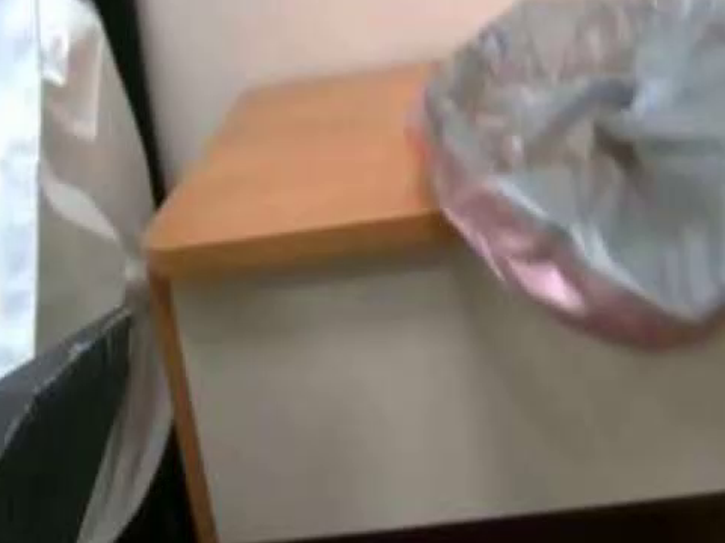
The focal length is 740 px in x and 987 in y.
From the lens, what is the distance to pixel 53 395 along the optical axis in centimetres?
10.0

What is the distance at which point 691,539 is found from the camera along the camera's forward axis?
651mm

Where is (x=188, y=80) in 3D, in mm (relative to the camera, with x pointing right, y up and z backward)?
(-170, 140, -733)

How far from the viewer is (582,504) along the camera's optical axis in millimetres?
451

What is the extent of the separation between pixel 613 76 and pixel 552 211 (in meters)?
0.134

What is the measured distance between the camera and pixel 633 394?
426mm

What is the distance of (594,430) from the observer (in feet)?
1.425

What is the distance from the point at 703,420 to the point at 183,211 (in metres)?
0.324

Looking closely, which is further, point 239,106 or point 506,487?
point 239,106

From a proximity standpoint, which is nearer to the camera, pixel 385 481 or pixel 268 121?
pixel 385 481

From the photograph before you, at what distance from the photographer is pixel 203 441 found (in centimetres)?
45.5

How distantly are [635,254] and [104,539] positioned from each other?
1.089ft

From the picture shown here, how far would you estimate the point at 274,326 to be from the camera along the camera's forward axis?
1.398ft

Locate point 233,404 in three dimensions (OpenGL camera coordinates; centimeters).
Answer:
(-7.7, -6.1, -44.5)

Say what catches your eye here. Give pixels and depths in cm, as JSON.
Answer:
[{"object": "table", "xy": [308, 180], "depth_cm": 46.4}]

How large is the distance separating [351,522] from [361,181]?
0.529ft

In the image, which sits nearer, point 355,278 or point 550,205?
point 550,205

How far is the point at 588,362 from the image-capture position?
1.381 ft
